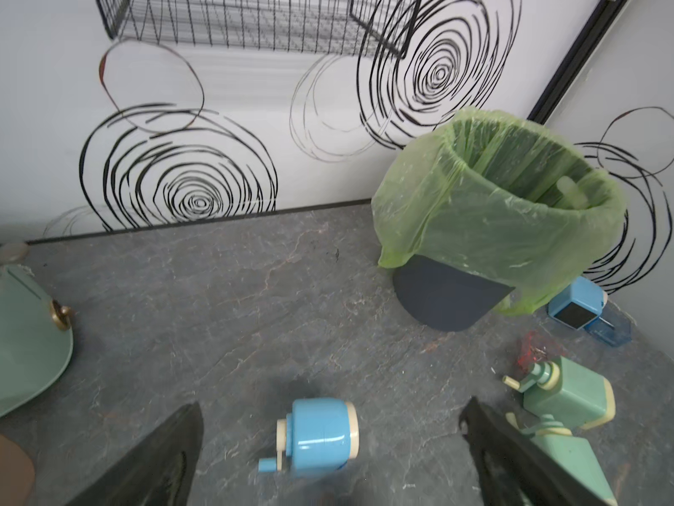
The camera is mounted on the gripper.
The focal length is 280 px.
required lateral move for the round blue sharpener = left
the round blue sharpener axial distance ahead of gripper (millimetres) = 106
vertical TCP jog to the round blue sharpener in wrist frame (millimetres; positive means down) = +174
